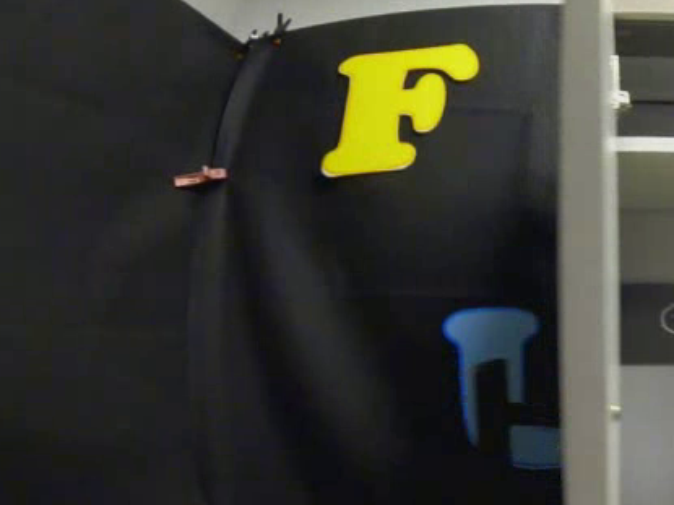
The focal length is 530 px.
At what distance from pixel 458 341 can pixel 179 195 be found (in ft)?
2.062

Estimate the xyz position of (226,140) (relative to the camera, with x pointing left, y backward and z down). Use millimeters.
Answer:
(258, -1085, -270)

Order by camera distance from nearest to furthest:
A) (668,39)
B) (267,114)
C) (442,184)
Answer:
(668,39) < (442,184) < (267,114)

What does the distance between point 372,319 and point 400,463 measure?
30.2 cm

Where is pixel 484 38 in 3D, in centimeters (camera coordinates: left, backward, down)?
(-24.5, -100.0, -52.1)

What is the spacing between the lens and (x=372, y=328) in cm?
94.5

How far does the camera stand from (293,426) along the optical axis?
3.036 feet

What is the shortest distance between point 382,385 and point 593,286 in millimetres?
811

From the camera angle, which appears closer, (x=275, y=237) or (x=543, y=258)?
(x=543, y=258)

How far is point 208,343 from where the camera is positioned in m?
0.953

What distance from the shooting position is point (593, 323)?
140 mm

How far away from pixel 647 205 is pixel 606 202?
1.700ft

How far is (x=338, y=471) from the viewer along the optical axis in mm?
893

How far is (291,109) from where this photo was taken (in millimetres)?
1107

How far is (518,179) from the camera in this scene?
2.927 ft

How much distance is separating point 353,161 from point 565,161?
0.881 m

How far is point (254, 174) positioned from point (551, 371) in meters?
0.726

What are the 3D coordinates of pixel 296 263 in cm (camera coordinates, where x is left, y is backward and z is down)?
(7.8, -99.8, 2.1)

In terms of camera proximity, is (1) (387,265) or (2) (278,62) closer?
(1) (387,265)

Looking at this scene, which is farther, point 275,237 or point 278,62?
point 278,62

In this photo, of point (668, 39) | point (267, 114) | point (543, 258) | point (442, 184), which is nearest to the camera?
point (668, 39)

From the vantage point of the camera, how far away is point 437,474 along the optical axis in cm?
84.9

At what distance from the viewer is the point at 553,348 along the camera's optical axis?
0.803 metres
